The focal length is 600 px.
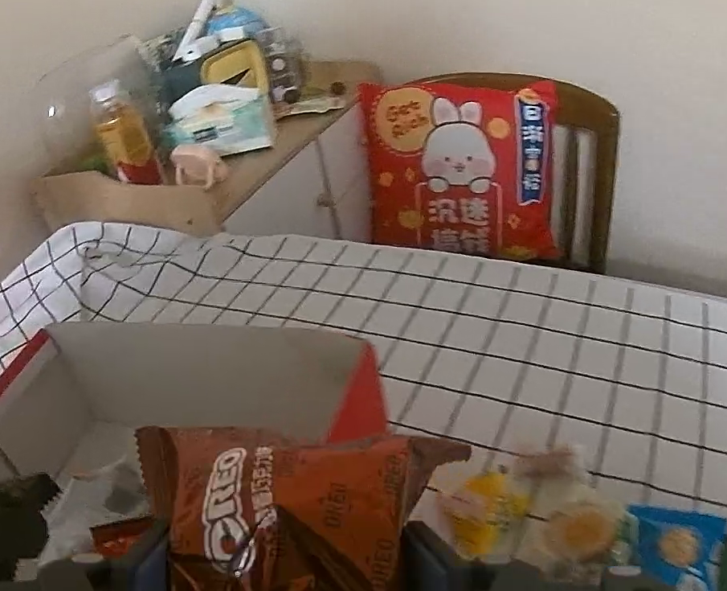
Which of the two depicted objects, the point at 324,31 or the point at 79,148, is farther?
the point at 324,31

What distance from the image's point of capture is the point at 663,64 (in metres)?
0.919

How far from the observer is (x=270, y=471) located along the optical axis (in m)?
0.124

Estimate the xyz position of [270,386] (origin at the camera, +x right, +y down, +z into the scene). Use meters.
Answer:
(-0.063, 0.061, 0.400)

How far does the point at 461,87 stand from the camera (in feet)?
3.326

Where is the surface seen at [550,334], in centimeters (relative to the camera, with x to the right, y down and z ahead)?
(16.0, 3.0, 49.5)

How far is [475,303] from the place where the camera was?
54.2cm

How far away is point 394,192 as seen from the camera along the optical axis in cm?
109.1

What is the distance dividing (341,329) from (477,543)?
257 mm

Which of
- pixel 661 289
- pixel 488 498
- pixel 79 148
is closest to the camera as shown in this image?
pixel 488 498

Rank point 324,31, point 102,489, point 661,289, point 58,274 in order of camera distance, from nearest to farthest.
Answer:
point 102,489, point 661,289, point 58,274, point 324,31

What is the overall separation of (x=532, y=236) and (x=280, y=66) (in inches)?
22.10

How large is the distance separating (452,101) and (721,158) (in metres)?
0.520

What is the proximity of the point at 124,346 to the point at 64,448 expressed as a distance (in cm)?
11.3

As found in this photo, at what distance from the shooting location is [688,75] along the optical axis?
0.909m

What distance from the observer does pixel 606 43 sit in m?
0.947

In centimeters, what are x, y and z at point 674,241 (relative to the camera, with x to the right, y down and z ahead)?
(62.8, -12.9, 109.3)

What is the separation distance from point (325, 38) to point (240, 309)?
783 millimetres

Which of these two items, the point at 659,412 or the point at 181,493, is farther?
the point at 659,412

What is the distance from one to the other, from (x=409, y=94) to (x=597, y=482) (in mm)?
828

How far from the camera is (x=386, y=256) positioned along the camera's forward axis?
62.6cm

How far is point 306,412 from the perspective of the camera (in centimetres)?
40.2

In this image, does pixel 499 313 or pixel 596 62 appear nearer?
pixel 499 313
